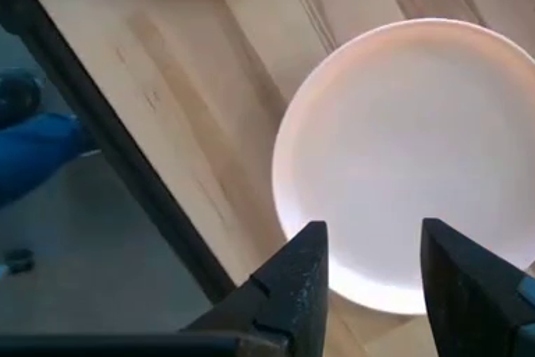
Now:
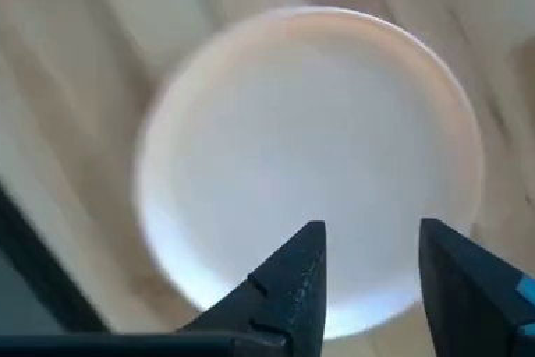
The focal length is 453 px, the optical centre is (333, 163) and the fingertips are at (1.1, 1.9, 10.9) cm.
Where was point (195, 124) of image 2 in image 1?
[316, 132]
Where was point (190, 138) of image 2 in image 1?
[312, 144]
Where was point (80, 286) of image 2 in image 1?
[226, 272]
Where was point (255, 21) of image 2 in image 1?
[364, 37]
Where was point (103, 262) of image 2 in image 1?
[245, 252]
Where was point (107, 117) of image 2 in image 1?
[246, 131]
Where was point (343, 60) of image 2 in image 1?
[439, 64]
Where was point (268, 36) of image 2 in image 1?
[374, 49]
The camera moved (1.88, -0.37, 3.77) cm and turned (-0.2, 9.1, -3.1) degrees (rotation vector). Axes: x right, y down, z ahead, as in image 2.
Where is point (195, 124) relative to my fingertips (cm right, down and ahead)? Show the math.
In image 1: (316, 132)
Lens distortion: small
With the camera's turn undone = (316, 132) rotated by (0.2, -9.1, 3.1) degrees = (245, 127)
Shift in x = 245 - 195 = 50 px
Pixels from centre = 245 - 333 = -88 px
Depth = (focal length · move right - pixels from centre · move ahead) / shift = (453 · 1.88 - (-88) · 3.77) / 50 = (851.64 - (-331.76)) / 50 = 1183.4 / 50 = 23.7 cm
Right of the camera = (x - centre x) · depth / focal length = (195 - 333) · 23.7 / 453 = -7.2 cm
Down from the camera = (y - centre y) · depth / focal length = (124 - 163) · 23.7 / 453 = -2.0 cm
Offset = (right, down, depth) - fingertips = (-7.2, -2.0, 23.7) - (1.1, 1.9, 10.9) = (-8.3, -3.9, 12.8) cm
Between the fingers? no
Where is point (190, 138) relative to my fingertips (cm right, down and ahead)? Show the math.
In image 1: (312, 144)
Lens distortion: small
With the camera's turn undone = (312, 144) rotated by (0.2, -9.1, 3.1) degrees = (240, 139)
Shift in x = 240 - 190 = 50 px
Pixels from centre = 240 - 333 = -93 px
Depth = (focal length · move right - pixels from centre · move ahead) / shift = (453 · 1.88 - (-93) · 3.77) / 50 = (851.64 - (-350.61)) / 50 = 1202.25 / 50 = 24.0 cm
Right of the camera = (x - centre x) · depth / focal length = (190 - 333) · 24.0 / 453 = -7.6 cm
Down from the camera = (y - centre y) · depth / focal length = (138 - 163) · 24.0 / 453 = -1.3 cm
Offset = (right, down, depth) - fingertips = (-7.6, -1.3, 24.0) - (1.1, 1.9, 10.9) = (-8.7, -3.2, 13.1) cm
Between the fingers? no
